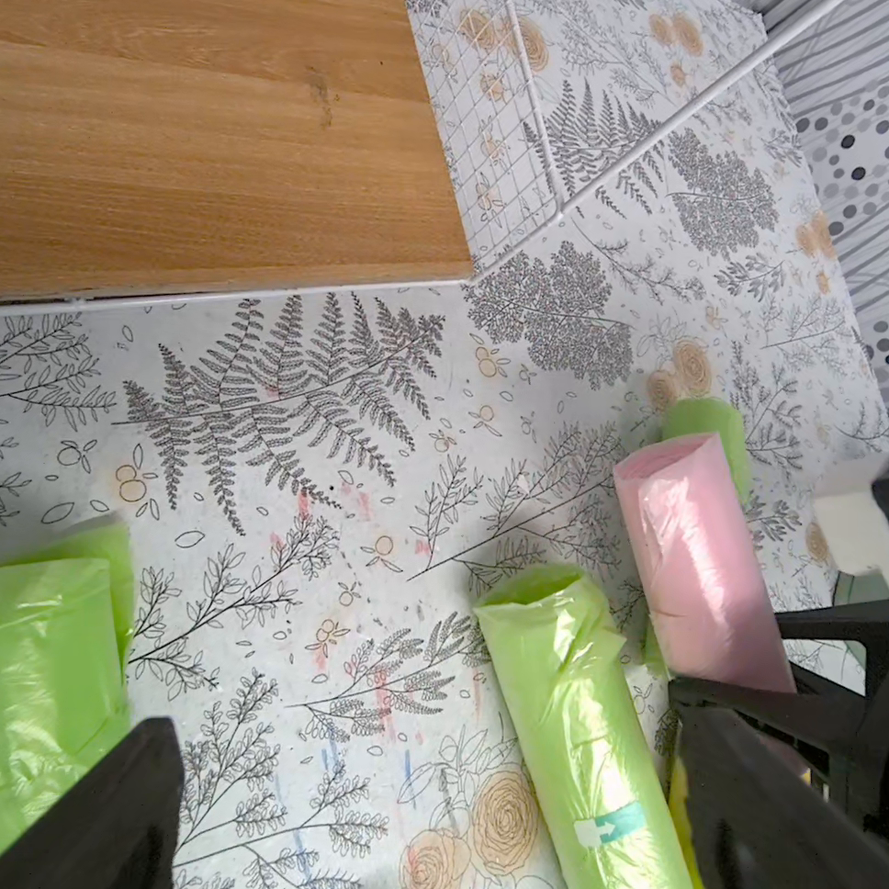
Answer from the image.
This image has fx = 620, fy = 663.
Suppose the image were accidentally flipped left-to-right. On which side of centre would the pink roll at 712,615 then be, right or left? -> Left.
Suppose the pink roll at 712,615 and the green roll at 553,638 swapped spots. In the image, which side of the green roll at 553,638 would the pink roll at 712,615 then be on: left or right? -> Left.
